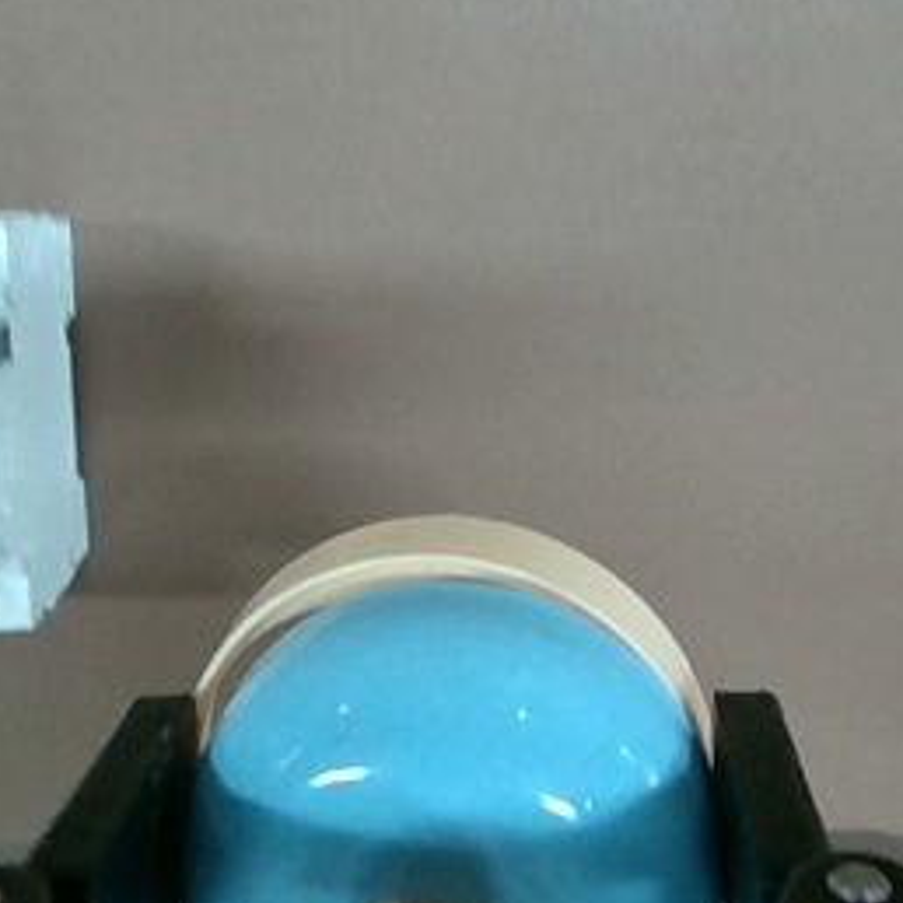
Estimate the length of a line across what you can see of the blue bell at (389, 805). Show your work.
Actual span ≈ 5.2 cm
Edges: (194, 805), (712, 805)
Span in the image = 712 − 194 = 518 px
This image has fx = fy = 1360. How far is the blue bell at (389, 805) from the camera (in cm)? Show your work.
Depth = focal length × actual span / span in the image = 1360 × 5.2 / 518 = 13.7 cm
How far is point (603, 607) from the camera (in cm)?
14.6
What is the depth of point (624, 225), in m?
0.294
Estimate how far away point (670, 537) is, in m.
0.301
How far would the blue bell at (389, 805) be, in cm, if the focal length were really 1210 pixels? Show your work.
Depth = focal length × actual span / span in the image = 1210 × 5.2 / 518 = 12.1 cm
